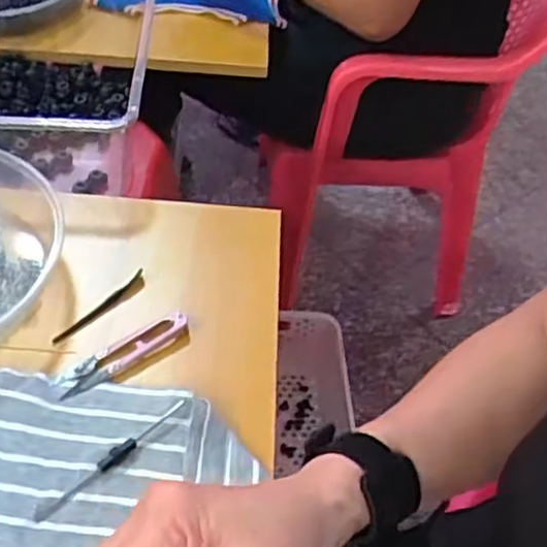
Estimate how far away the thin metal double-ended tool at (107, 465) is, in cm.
46.2
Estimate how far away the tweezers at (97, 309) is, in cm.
54.7
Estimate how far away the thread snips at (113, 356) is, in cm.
51.6
